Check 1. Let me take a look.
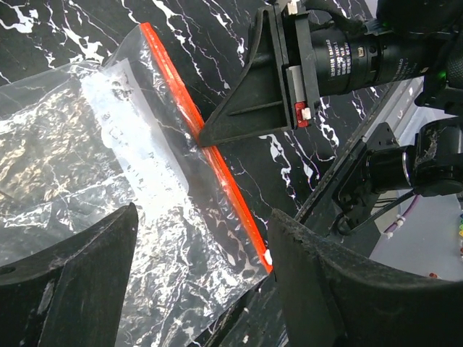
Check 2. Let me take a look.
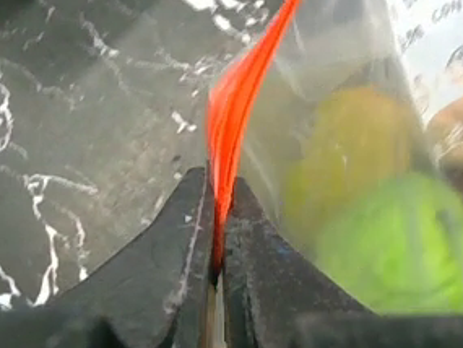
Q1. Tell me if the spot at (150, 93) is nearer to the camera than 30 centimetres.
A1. No.

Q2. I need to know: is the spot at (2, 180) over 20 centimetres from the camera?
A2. Yes.

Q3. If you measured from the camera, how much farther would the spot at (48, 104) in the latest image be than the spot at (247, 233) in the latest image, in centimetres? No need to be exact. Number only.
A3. 30

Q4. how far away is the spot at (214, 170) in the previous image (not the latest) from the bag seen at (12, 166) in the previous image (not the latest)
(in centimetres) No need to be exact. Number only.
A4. 16

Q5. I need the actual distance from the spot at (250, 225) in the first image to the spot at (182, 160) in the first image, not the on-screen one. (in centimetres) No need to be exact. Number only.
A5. 9

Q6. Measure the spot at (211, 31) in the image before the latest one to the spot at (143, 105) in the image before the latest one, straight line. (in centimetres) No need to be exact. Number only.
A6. 13

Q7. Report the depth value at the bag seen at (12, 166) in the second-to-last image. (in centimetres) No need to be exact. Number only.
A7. 22

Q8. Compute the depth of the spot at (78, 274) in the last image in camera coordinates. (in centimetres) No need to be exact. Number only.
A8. 39

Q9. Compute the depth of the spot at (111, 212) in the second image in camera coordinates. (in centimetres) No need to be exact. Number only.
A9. 40

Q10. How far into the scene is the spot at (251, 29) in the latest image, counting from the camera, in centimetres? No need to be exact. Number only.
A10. 43

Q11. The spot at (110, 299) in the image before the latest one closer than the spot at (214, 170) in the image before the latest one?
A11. Yes.

